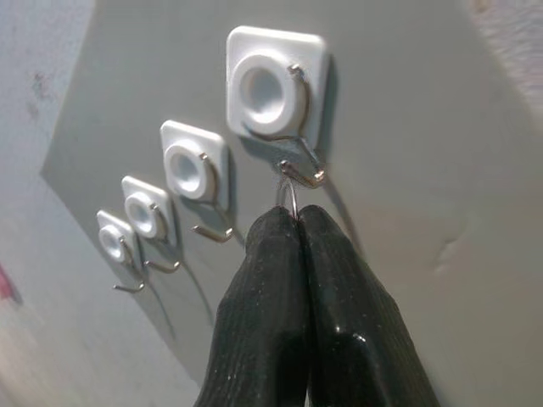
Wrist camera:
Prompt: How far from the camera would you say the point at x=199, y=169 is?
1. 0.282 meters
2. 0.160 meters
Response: 2.

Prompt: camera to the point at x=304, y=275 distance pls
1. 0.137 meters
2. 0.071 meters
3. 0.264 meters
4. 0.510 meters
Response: 2.

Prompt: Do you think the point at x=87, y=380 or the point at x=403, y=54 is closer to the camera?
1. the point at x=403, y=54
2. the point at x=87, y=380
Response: 1.

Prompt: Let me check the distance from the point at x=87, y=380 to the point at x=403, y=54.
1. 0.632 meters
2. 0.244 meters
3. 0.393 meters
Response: 1.

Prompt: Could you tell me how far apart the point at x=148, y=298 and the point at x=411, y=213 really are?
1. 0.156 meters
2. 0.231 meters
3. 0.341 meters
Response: 2.

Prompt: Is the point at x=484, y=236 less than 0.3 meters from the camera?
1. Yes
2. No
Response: 1.

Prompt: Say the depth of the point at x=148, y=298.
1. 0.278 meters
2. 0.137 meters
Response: 1.

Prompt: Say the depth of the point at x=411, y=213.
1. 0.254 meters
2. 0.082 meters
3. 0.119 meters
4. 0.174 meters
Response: 3.

